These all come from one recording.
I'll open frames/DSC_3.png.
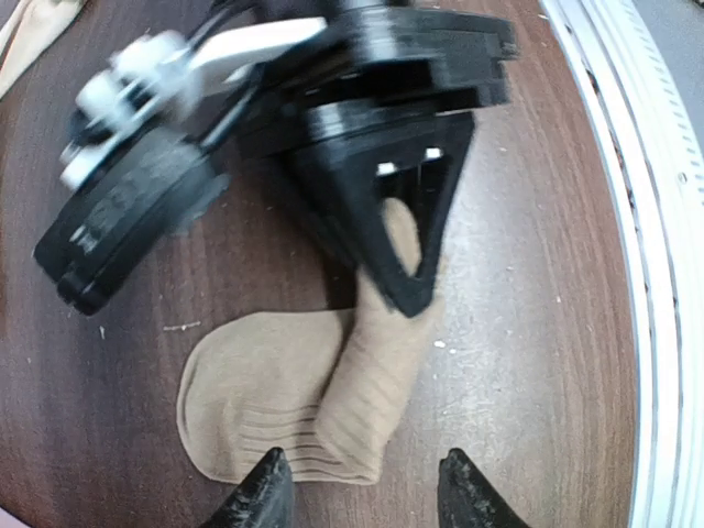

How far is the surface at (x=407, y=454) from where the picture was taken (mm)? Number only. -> 156
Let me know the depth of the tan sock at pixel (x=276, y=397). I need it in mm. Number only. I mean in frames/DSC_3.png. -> 150
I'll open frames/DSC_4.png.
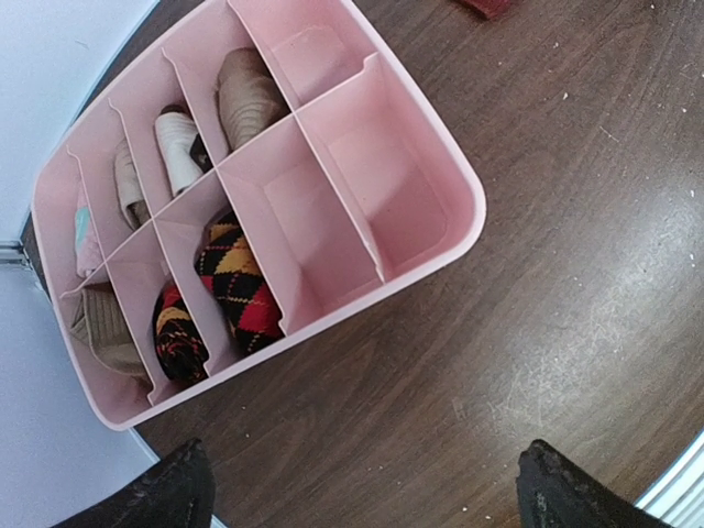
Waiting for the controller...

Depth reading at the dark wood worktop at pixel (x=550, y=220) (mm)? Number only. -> 237
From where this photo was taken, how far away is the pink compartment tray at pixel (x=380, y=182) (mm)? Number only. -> 255
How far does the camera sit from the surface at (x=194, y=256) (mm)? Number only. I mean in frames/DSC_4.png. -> 239
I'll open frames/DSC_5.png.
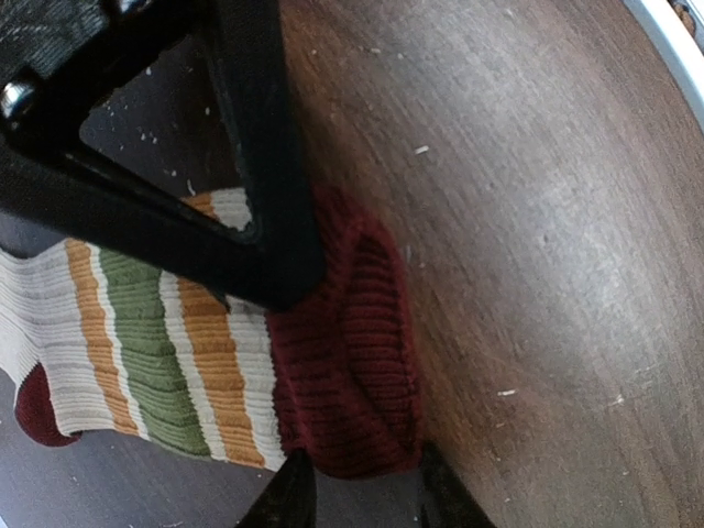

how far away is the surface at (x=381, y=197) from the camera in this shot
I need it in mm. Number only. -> 88
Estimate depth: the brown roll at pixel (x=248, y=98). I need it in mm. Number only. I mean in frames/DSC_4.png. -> 228
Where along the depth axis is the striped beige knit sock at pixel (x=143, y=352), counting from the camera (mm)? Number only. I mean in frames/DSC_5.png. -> 105
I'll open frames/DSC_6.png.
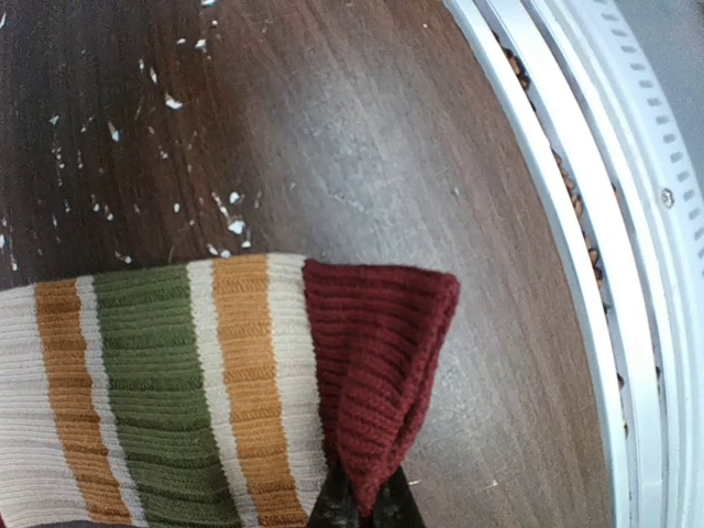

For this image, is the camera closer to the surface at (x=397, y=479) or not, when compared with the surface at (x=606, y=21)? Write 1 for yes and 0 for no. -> 1
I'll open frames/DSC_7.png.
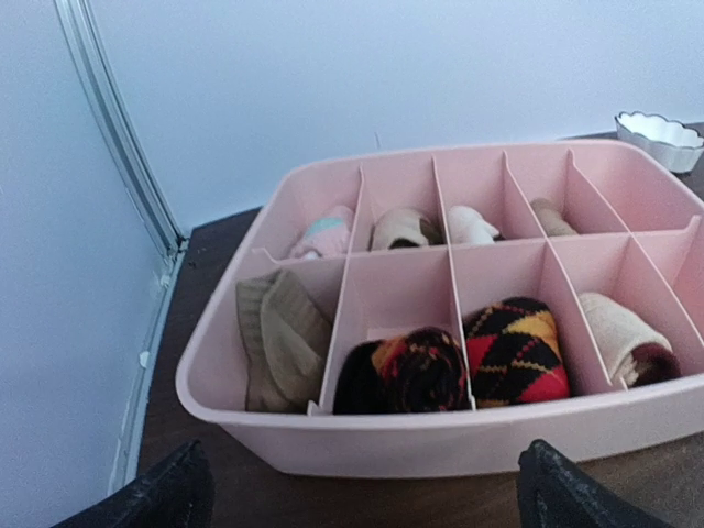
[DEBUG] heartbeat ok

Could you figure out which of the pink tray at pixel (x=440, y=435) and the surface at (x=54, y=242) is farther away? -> surface at (x=54, y=242)
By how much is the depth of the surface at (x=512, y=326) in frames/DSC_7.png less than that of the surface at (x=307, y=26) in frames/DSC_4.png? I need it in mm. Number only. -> 88
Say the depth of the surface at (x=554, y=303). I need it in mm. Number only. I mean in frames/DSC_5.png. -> 82
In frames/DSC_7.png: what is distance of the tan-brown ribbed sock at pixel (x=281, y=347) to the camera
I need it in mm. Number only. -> 166
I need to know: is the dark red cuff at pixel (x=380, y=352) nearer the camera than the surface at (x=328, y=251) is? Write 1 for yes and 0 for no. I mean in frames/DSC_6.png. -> 1
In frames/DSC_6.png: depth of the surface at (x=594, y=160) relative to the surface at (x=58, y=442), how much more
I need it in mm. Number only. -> 51
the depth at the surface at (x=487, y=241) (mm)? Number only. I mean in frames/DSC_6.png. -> 120
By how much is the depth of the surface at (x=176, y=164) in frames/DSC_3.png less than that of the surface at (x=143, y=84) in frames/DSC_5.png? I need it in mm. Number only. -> 26
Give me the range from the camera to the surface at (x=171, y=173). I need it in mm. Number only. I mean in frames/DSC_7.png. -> 432
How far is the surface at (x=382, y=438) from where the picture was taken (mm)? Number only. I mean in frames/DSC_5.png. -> 89
